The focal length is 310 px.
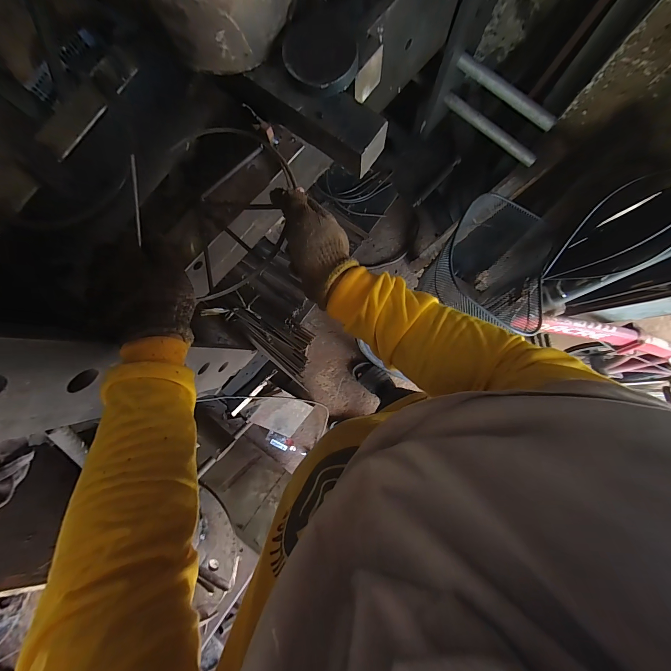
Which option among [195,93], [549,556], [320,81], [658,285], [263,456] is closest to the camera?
[549,556]

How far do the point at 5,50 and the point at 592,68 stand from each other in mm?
1865

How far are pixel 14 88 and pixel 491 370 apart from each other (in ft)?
4.098

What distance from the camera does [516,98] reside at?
24.01 inches

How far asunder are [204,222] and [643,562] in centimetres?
44.7

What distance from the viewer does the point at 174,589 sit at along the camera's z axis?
230mm

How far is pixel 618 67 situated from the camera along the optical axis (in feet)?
2.005

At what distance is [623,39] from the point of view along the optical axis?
1.975ft

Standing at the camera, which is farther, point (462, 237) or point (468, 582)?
point (462, 237)

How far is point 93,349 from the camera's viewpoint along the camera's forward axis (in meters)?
0.325

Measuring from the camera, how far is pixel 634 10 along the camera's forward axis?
0.570 metres

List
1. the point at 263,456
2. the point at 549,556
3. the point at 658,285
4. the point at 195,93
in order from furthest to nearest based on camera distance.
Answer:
the point at 263,456 → the point at 658,285 → the point at 195,93 → the point at 549,556

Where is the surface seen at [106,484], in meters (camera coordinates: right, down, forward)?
(-0.178, 0.116, 0.244)

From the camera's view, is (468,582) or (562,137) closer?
(468,582)

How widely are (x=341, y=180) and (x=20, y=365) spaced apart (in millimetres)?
884

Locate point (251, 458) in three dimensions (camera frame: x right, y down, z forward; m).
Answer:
(-0.315, 0.463, 1.185)

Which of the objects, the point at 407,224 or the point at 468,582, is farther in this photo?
the point at 407,224

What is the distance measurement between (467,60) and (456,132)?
423 millimetres

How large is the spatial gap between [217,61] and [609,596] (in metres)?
0.509

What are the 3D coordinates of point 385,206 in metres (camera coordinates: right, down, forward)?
(0.151, -0.393, 0.957)

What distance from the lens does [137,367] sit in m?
0.296

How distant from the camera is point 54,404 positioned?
1.059 feet

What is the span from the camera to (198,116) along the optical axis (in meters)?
0.544
